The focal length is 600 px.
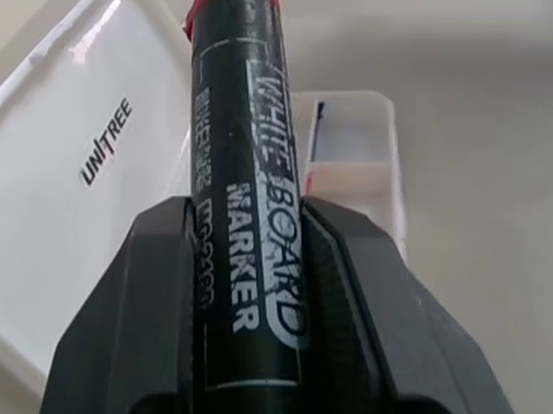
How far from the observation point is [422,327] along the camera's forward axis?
66 mm

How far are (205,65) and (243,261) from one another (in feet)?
0.160

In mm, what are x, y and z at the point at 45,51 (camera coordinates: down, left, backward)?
(-55, 81, -199)

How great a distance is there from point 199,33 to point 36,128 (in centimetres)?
9.6

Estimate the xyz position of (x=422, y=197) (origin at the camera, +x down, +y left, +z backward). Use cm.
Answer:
(-0.5, -6.5, -27.9)

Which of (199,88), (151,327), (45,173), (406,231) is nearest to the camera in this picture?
(151,327)

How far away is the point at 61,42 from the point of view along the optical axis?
0.211 m

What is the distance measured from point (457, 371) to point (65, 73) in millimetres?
187

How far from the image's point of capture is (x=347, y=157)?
0.973ft

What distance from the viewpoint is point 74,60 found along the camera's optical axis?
218mm

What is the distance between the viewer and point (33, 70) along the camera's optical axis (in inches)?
7.62

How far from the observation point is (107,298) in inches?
2.58

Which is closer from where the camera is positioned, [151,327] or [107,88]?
[151,327]

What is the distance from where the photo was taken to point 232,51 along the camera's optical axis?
112 millimetres

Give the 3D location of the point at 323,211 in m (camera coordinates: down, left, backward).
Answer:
(0.001, -0.006, -0.084)

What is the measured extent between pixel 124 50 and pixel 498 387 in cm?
22.4

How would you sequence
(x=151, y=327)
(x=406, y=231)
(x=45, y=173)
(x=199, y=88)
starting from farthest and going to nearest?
1. (x=406, y=231)
2. (x=45, y=173)
3. (x=199, y=88)
4. (x=151, y=327)

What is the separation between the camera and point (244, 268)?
7.9cm

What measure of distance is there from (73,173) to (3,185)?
1.28 inches

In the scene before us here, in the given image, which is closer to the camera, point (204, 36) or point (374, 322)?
point (374, 322)

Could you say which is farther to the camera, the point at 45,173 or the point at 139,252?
the point at 45,173

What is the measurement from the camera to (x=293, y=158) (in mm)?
100
